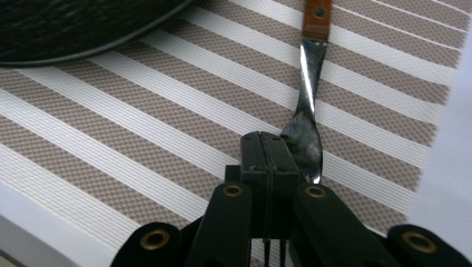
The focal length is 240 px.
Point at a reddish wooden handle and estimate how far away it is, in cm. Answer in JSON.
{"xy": [316, 16], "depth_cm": 13.0}
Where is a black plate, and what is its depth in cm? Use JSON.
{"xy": [56, 31], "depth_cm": 11.7}
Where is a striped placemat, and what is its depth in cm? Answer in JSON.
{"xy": [125, 122], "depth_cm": 12.2}
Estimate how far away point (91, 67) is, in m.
0.131
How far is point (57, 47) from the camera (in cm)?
10.9
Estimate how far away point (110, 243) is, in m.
0.107
